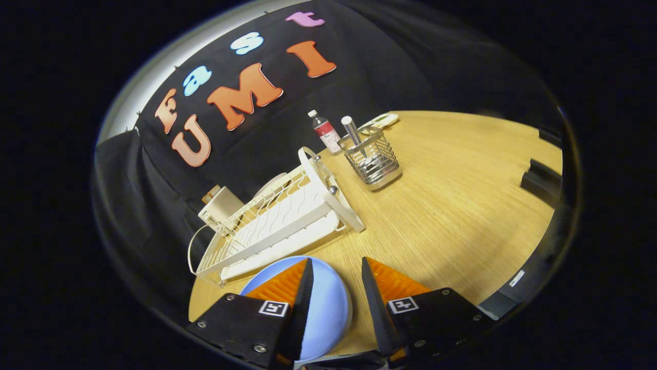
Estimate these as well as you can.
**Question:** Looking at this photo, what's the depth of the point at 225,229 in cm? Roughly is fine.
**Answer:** 43 centimetres

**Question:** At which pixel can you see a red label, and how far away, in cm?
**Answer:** 324,131, 52 centimetres

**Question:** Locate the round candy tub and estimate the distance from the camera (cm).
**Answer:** I don't see a round candy tub.

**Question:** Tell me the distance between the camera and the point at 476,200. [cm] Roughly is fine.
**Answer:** 16 centimetres

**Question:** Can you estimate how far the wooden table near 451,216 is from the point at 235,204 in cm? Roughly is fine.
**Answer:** 75 centimetres

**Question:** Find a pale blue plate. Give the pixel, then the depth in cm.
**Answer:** 328,308, 15 centimetres

